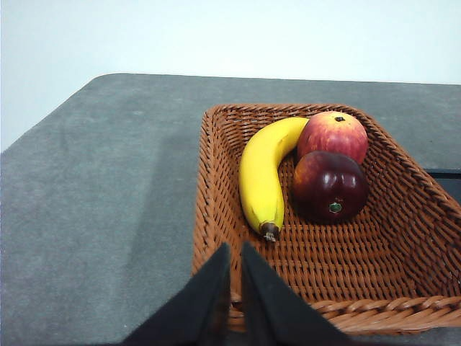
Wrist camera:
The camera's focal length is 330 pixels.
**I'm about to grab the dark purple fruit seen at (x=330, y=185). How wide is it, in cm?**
~6.2 cm

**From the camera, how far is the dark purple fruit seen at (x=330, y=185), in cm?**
~27.0 cm

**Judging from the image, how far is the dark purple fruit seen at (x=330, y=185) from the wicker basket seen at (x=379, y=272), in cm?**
~7.6 cm

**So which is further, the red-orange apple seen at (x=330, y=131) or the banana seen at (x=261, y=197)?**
the red-orange apple

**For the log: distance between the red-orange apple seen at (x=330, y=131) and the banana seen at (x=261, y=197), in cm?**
~10.6 cm

